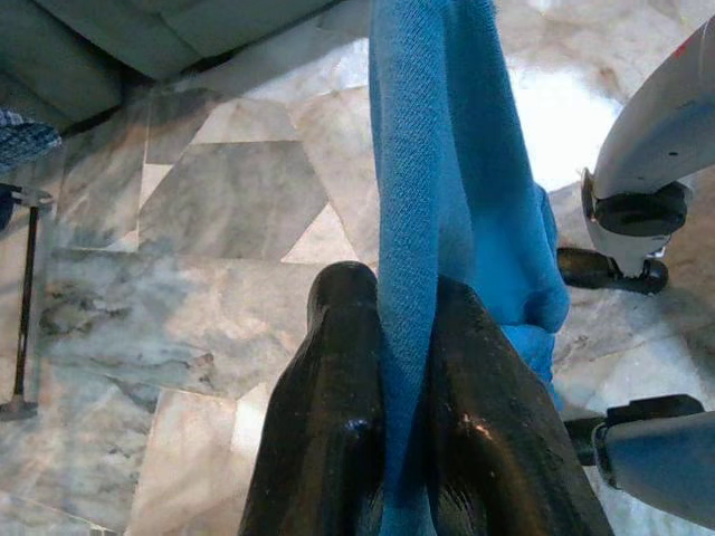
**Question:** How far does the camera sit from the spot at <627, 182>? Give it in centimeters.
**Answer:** Roughly 41.5 cm.

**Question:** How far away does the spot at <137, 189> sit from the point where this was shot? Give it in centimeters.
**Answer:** Roughly 116.3 cm.

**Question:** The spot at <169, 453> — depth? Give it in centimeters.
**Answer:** Roughly 93.8 cm.

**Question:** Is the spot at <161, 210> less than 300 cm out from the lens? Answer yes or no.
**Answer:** Yes.

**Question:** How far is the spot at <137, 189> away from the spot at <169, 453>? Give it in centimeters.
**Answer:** Roughly 65.4 cm.

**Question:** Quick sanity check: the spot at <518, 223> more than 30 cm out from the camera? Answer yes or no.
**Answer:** No.

